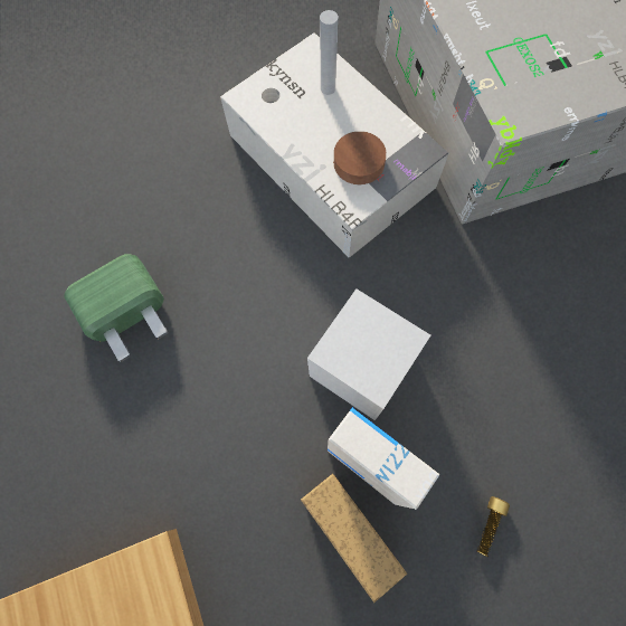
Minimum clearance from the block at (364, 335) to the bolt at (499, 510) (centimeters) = 6.6
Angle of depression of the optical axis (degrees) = 71
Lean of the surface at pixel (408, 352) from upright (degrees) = 90
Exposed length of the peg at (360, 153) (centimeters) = 0.8
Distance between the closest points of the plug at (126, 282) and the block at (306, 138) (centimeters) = 9.2
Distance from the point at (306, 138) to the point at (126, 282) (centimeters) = 12.3
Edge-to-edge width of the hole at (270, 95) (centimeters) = 1.1
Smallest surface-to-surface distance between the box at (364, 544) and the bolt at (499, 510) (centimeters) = 3.7
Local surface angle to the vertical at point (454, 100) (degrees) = 0
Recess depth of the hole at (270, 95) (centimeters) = 1.1
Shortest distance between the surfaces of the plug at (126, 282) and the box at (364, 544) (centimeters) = 10.9
